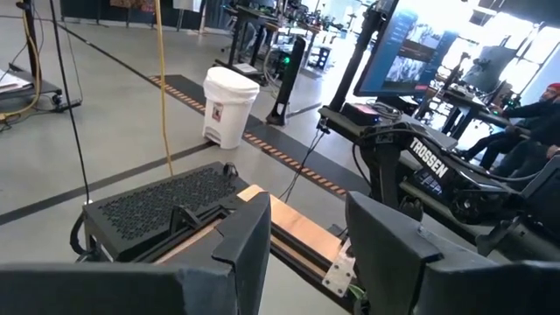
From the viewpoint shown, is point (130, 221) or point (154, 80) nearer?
point (130, 221)

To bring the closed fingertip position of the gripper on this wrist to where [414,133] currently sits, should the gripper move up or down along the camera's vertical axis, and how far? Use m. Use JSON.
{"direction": "up", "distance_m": 0.066}

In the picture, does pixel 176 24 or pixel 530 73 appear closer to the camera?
pixel 530 73

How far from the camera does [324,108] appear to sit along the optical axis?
117.8 centimetres

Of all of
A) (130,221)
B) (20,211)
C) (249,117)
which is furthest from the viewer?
(249,117)

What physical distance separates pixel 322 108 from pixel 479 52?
8.895 ft

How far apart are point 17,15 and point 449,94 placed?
521.1 centimetres

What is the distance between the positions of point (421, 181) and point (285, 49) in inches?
159.28

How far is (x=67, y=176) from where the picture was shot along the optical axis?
1730mm

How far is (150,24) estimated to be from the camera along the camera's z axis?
16.444ft

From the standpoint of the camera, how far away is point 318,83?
517.3cm

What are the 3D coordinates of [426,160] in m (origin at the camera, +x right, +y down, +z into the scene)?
(0.232, 0.000, 0.454)

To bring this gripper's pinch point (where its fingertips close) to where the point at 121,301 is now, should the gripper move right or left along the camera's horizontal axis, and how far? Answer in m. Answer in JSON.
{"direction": "left", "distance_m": 0.031}

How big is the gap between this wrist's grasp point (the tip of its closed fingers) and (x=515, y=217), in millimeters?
344

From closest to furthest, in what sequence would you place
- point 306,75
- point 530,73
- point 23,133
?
point 23,133 → point 530,73 → point 306,75

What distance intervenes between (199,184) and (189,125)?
65.25 inches

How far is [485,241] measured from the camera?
0.348 metres

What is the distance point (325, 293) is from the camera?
58.1 centimetres

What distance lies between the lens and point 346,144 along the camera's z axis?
3.413 metres

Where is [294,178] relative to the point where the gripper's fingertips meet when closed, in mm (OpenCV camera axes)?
(93, 139, 2313)

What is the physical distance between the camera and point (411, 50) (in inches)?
42.64

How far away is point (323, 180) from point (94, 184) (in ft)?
5.737

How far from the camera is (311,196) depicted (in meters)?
2.308

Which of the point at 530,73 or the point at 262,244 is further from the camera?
the point at 530,73

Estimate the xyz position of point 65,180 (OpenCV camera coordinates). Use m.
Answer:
(-1.307, 0.122, 1.690)

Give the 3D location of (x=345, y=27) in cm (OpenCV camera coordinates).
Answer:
(109.8, -232.1, 493.6)

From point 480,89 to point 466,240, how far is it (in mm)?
2825
